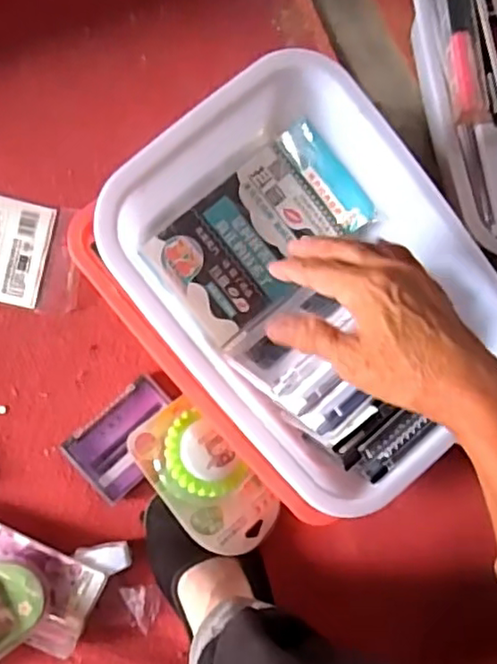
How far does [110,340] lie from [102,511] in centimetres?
15.5

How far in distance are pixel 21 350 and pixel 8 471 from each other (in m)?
0.107

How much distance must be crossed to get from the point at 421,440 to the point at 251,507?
0.183 metres

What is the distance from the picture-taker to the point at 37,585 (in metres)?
0.497

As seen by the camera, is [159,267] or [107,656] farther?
[107,656]

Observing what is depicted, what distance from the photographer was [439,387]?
1.047 ft

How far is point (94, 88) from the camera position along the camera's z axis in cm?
60.5

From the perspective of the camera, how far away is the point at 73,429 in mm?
558

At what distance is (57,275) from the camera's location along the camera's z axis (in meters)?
0.568

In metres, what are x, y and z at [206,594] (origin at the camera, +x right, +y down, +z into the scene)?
(-0.034, 0.216, 0.500)

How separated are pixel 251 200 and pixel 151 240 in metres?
0.083

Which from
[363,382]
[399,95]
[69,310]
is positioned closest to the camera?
[363,382]

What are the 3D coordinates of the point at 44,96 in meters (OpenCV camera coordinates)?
(-0.189, -0.216, 0.596)

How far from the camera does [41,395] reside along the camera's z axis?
0.554 metres

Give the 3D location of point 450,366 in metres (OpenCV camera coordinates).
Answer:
(0.103, 0.018, 0.318)

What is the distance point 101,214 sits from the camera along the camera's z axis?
1.355 feet

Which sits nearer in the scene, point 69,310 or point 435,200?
point 435,200

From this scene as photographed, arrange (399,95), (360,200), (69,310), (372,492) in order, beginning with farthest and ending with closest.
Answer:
(399,95), (69,310), (360,200), (372,492)

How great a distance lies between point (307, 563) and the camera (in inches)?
23.07

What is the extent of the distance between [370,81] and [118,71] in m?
0.249

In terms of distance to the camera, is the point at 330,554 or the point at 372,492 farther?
the point at 330,554

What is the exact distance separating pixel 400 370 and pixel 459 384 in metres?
0.030

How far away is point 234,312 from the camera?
1.593 feet
